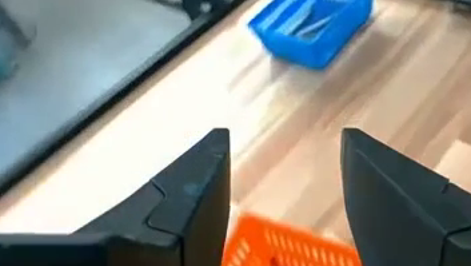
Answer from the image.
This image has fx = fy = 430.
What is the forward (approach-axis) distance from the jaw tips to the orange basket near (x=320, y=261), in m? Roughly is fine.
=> 0.16 m
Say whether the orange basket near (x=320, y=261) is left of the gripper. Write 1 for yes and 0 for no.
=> 0
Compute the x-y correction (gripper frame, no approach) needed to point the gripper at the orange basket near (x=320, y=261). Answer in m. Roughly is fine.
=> right: 0.04 m and down: 0.19 m
